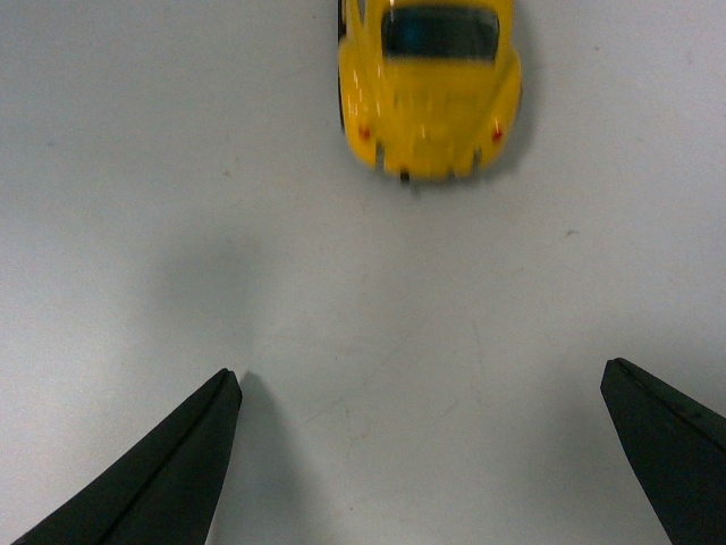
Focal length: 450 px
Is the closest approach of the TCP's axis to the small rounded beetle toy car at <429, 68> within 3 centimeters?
no
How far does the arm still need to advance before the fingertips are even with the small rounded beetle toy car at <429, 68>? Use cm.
4.0
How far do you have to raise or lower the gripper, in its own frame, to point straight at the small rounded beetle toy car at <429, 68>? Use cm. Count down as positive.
-5.9
